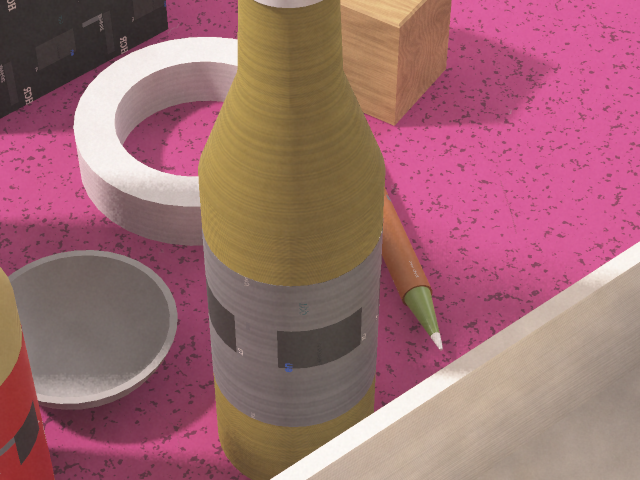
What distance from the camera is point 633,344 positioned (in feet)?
1.91

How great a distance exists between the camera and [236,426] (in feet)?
1.79

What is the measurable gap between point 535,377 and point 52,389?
0.618 feet

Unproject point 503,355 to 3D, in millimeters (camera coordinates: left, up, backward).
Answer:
(-63, -39, -513)

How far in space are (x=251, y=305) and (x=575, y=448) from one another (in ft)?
0.51

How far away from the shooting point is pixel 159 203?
0.63 metres

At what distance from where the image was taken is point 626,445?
1.876ft

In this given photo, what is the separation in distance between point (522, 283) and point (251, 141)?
21.6cm

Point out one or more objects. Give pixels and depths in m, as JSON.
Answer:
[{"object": "bowl", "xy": [92, 326], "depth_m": 0.610}]

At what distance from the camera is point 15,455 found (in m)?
0.50

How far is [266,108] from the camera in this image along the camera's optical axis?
443 mm

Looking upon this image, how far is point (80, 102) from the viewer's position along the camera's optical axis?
674 mm

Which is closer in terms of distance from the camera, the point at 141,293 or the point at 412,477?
the point at 412,477

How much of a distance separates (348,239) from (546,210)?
0.21 m

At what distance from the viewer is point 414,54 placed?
2.240 ft

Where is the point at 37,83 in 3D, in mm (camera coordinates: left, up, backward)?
(132, 73, -704)

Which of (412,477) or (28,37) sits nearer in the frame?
(412,477)
